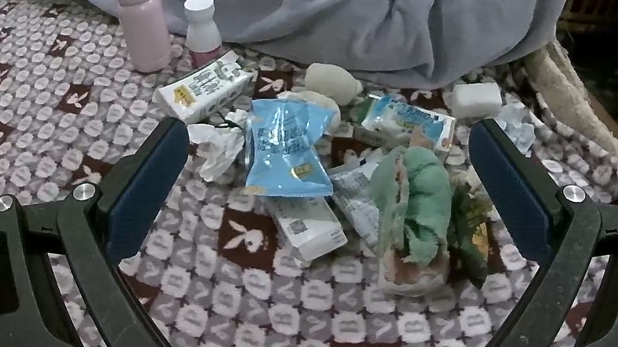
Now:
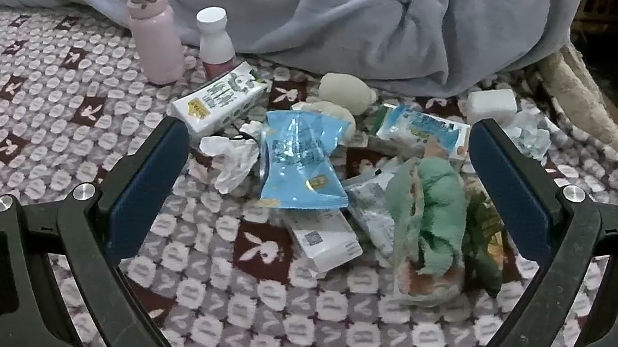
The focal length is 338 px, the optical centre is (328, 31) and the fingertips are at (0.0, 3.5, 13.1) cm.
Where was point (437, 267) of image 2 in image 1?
[422, 255]
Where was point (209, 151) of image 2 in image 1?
[195, 139]
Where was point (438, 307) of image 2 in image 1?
[424, 297]
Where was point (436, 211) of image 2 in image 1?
[421, 200]
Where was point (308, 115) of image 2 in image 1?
[294, 104]
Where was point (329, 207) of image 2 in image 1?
[314, 195]
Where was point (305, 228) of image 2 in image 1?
[290, 217]
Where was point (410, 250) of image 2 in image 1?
[396, 237]
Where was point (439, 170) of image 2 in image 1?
[425, 159]
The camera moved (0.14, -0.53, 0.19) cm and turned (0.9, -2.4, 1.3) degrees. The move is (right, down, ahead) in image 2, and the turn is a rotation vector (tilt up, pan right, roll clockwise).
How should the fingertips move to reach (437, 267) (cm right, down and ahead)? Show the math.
In image 1: (422, 255)
Lens distortion: too large to triangulate
Depth by eye ≈ 16.4 cm
Right of the camera ≈ 6.8 cm
Down from the camera ≈ 14.7 cm
From the fingertips = (right, down, depth) − fingertips = (6.8, 14.7, 16.4) − (0.0, 3.5, 13.1) = (6.8, 11.2, 3.3) cm
Between the fingers? no
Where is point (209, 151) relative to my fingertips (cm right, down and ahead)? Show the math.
In image 1: (195, 139)
Lens distortion: too large to triangulate
Depth by eye ≈ 30.5 cm
Right of the camera ≈ -11.8 cm
Down from the camera ≈ 12.0 cm
From the fingertips = (right, down, depth) − fingertips = (-11.8, 12.0, 30.5) − (0.0, 3.5, 13.1) = (-11.8, 8.5, 17.4) cm
Between the fingers? no
